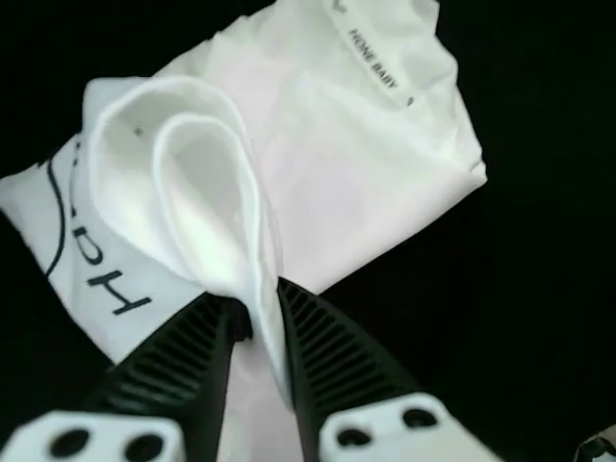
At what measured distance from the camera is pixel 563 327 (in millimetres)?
212

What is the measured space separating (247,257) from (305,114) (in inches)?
3.42

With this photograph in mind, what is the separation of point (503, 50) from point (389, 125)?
8.0 cm

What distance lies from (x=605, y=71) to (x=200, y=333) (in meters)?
0.220

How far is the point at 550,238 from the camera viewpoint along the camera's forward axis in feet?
0.693

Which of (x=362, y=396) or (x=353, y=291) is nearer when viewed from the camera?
(x=362, y=396)

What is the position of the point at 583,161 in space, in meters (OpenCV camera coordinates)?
(0.131, -0.030, 0.207)

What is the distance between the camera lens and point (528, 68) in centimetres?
20.8

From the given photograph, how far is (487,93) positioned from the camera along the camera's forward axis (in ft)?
0.688

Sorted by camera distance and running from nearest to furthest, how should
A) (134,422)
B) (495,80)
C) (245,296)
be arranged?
1. (134,422)
2. (245,296)
3. (495,80)

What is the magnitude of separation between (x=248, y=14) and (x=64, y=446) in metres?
0.206

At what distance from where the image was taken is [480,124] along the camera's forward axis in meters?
0.210

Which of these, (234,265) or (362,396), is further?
(234,265)

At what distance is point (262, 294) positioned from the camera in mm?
112

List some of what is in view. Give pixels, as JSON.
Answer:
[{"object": "white shirt", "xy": [367, 164]}]

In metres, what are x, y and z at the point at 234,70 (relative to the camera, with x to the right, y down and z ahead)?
(-0.031, -0.065, 0.183)

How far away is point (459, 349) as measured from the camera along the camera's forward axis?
0.218 metres

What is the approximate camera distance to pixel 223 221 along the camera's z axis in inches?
4.58
